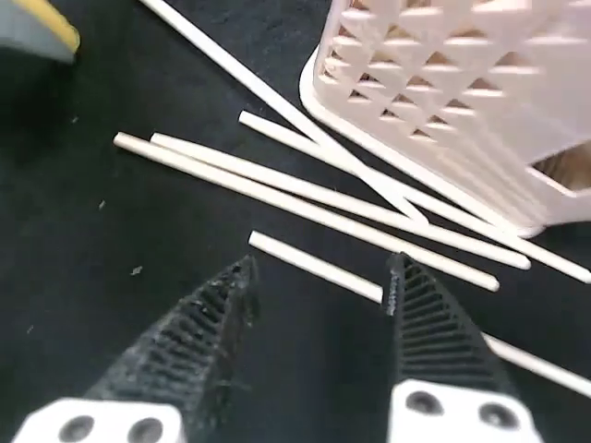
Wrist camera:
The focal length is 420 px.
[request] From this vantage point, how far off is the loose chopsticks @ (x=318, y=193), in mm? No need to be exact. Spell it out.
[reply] two hundred nine millimetres
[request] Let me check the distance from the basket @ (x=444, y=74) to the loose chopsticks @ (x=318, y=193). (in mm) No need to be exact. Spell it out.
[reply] eighty-eight millimetres
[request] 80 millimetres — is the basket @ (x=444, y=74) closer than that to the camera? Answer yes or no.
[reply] no
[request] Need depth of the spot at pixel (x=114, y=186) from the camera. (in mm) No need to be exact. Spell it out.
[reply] two hundred one millimetres
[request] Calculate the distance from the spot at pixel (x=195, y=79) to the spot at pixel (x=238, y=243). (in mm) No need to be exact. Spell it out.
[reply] eighty-seven millimetres
